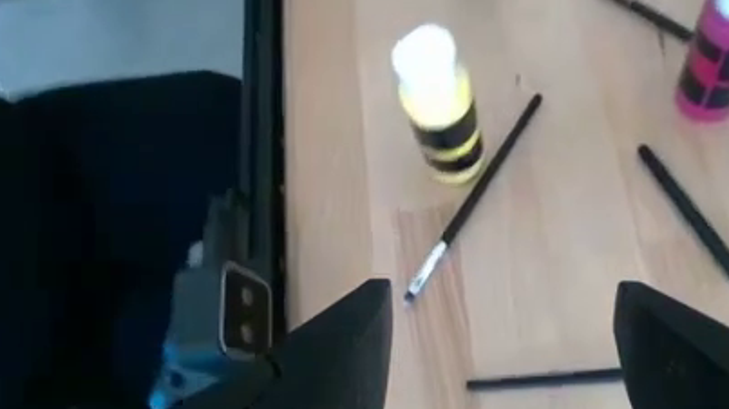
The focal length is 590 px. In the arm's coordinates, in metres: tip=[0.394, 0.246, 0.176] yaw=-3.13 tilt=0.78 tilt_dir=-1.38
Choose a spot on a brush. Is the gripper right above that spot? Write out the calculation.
Brush: pixel (539, 377)
Where the gripper would land: (544, 400)
Offset right in the picture: about -0.002 m
Offset up in the picture: about 0.011 m
Picture right, in the arm's axes = (cos(yaw), sin(yaw)) = (cos(-3.13), sin(-3.13)) = (-1.000, -0.012)
Picture up, in the arm's axes = (-sin(yaw), cos(yaw)) = (0.012, -1.000)
Move = offset right * picture right + offset up * picture up = -0.002 * (-1.000, -0.012) + 0.011 * (0.012, -1.000) = (0.002, -0.011) m
Goal = tip + move = (0.394, 0.246) + (0.002, -0.011) = (0.396, 0.235) m
Distance to move = sqrt(0.002^2 + (-0.011)^2) = 0.011 m
Lined up (within 0.02 m)? 0.011 < 0.02, so yes
